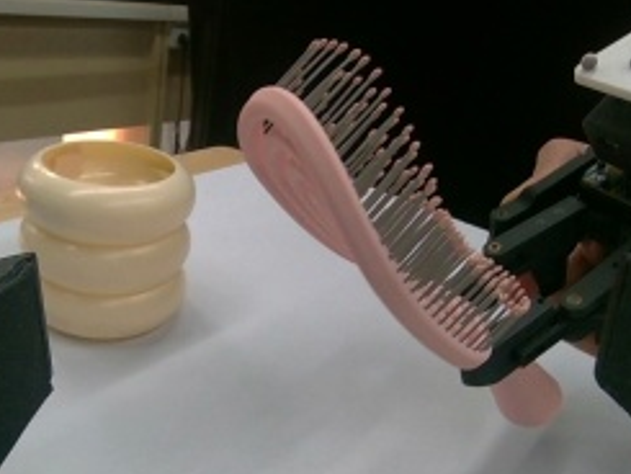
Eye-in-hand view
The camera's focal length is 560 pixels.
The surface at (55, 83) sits 1613 millimetres from the camera.
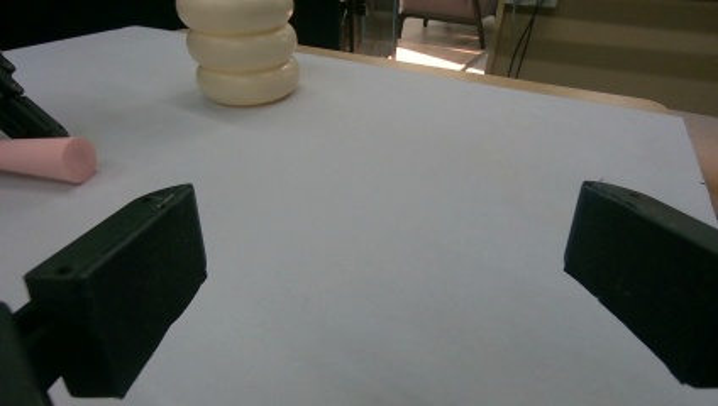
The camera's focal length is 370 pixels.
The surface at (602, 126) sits 316 millimetres from the camera.
